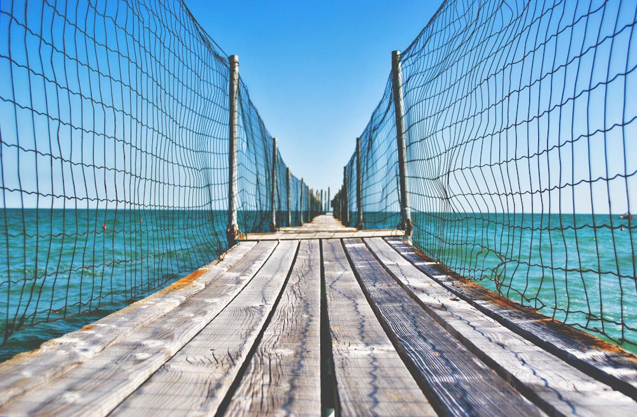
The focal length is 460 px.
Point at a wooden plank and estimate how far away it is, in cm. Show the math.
Position in the image: (322, 235)
Edge pixels: (242, 237), (404, 232)
Size in the image = √((404 - 242)² + (237 - 232)²) = 162 px
Real size ≈ 112.7 cm
Distance from the camera = focal length · real size / size in the image = 460 · 112.7 / 162 = 320.0 cm
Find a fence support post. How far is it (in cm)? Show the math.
Position in the image: (400, 144)
Edge pixels: (395, 50), (408, 240)
Size in the image = √((408 - 395)² + (240 - 50)²) = 190 px
Real size ≈ 118.0 cm
Distance from the camera = focal length · real size / size in the image = 460 · 118.0 / 190 = 285.7 cm
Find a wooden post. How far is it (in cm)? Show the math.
Position in the image: (233, 150)
Edge pixels: (231, 246), (233, 55)
Size in the image = √((233 - 231)² + (246 - 55)²) = 191 px
Real size ≈ 121.0 cm
Distance from the camera = focal length · real size / size in the image = 460 · 121.0 / 191 = 291.4 cm
